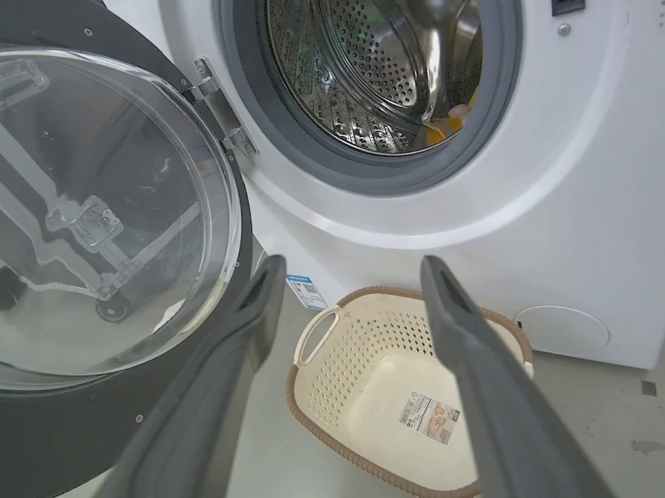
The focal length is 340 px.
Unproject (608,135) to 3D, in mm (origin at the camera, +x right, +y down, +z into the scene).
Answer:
(228, -94, 267)

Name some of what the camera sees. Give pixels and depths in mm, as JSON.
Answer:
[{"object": "machine", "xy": [596, 207], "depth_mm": 312}]

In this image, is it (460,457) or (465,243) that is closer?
(465,243)

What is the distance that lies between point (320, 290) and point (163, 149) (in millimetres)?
385

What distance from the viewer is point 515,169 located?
1.131ft

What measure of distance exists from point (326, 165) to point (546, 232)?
28.8cm

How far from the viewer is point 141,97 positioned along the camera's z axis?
1.305ft

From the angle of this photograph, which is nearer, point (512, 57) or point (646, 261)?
point (512, 57)

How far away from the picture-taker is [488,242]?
404 millimetres

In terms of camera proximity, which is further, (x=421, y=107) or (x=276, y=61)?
(x=421, y=107)

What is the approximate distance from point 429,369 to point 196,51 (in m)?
0.599

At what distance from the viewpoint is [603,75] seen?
0.254 metres

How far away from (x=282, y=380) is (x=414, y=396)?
0.276m

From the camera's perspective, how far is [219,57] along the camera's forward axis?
43.8 cm

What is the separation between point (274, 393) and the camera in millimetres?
683

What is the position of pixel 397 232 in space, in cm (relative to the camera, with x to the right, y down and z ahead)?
(9.4, -2.5, 49.2)

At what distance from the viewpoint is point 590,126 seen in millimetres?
275

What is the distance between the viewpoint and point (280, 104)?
1.599ft
